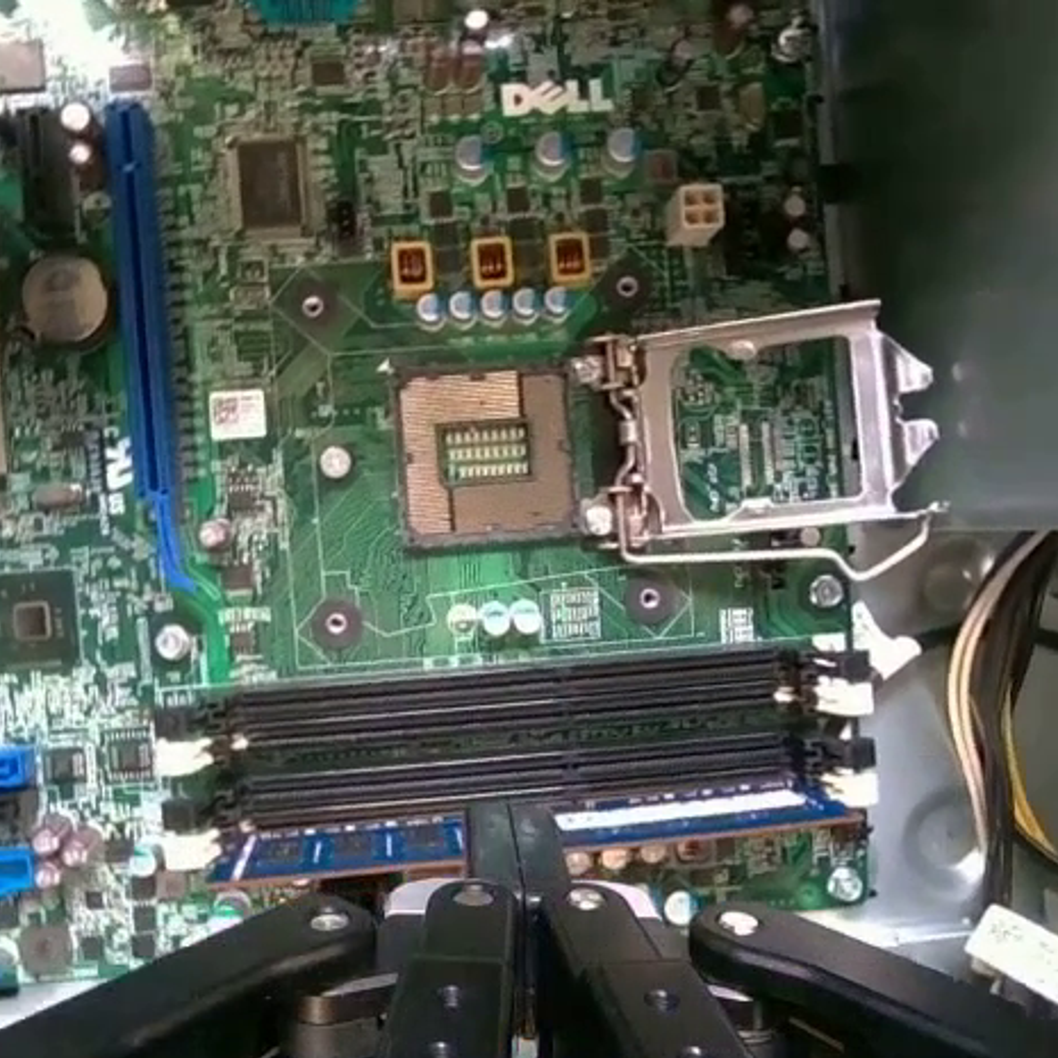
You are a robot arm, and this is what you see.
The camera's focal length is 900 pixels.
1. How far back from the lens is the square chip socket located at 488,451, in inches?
8.4 in
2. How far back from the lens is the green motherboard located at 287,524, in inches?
8.4 in
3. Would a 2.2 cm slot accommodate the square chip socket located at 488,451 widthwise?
no
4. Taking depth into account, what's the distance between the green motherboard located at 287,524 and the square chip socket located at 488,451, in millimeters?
51 mm
